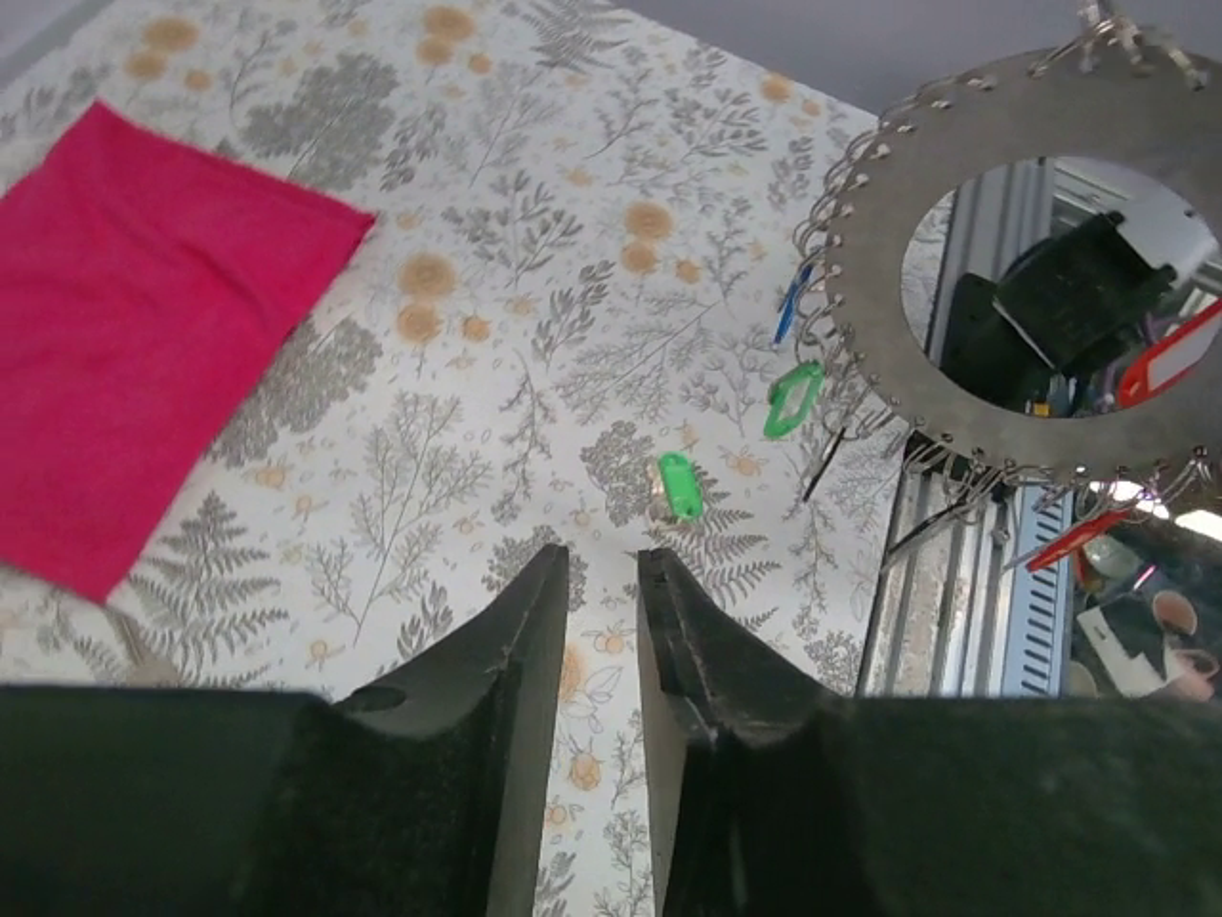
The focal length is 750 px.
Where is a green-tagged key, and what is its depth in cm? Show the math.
Pixel: (680, 482)
Endpoints: (672, 453), (691, 519)
Size in pixels = sqrt((691 - 672)**2 + (519 - 453)**2) = 69 px
Actual size ~ 4.7 cm
Distance from the camera = focal length * actual size / size in pixels = 750 * 4.7 / 69 = 51.1 cm
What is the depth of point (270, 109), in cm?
56.6
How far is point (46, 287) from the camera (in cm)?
45.1
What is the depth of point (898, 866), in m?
0.030
